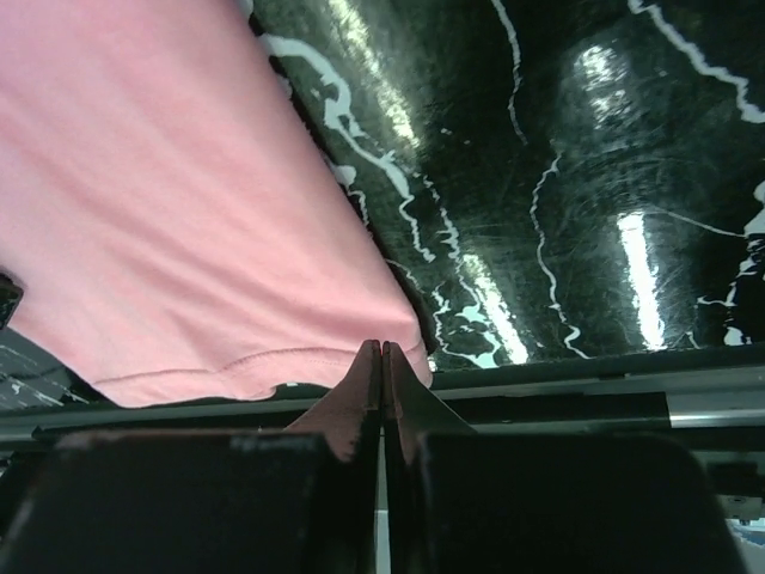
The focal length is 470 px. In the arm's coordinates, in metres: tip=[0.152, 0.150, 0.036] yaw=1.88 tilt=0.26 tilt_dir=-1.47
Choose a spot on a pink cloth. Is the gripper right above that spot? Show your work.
Pink cloth: at (193, 256)
Going straight down, the gripper lands at: (399, 298)
Gap right in the image ≈ -0.078 m
Gap up in the image ≈ 0.006 m
Image right, in the arm's axes = (cos(yaw), sin(yaw)) = (cos(1.88), sin(1.88)) = (-0.304, 0.953)
Image up, in the arm's axes = (-sin(yaw), cos(yaw)) = (-0.953, -0.304)
Move = gap right × image right + gap up × image up = -0.078 × (-0.304, 0.953) + 0.006 × (-0.953, -0.304) = (0.018, -0.076) m
Target = tip + move = (0.152, 0.150) + (0.018, -0.076) = (0.170, 0.074) m
Distance to move = √(0.018² + (-0.076)²) = 0.078 m
Lined up (within 0.02 m)? 0.078 ≥ 0.02, so no
